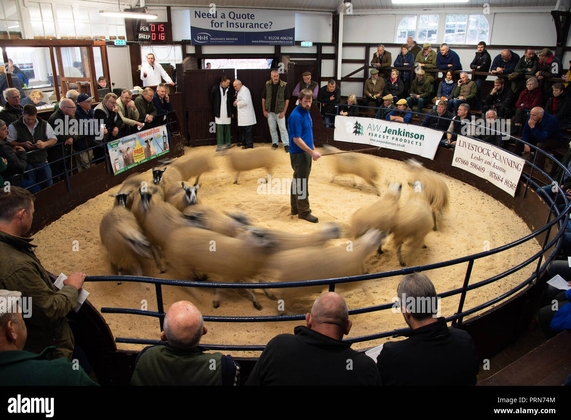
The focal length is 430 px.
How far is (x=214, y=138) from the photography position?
1208cm

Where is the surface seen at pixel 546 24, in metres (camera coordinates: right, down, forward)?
(7.52, -5.36, 12.46)

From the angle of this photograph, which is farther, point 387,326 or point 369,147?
point 369,147

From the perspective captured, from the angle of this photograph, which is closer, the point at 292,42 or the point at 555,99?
the point at 555,99

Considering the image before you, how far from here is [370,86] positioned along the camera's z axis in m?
13.5

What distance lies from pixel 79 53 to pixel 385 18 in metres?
10.4

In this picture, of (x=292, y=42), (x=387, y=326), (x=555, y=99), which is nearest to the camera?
(x=387, y=326)

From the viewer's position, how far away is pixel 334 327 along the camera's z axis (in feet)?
7.42

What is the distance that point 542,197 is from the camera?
6770mm

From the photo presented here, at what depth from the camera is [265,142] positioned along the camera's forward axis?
12.3 meters

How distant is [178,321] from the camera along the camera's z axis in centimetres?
217

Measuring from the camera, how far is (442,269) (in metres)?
5.51

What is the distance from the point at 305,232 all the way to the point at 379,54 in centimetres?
980

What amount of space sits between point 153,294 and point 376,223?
2875 mm

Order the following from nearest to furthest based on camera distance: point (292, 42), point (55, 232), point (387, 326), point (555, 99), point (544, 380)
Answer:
point (544, 380), point (387, 326), point (55, 232), point (555, 99), point (292, 42)

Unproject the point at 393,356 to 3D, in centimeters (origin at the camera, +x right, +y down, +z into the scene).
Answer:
(59, 80, 236)

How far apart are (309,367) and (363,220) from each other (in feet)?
12.4

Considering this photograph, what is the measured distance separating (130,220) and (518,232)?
18.8 ft

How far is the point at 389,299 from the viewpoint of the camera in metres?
4.82

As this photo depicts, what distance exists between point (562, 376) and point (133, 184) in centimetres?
556

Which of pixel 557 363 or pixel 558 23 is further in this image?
pixel 558 23

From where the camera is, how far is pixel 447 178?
942 cm

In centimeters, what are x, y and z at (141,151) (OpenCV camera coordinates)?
(-312, -126, 927)
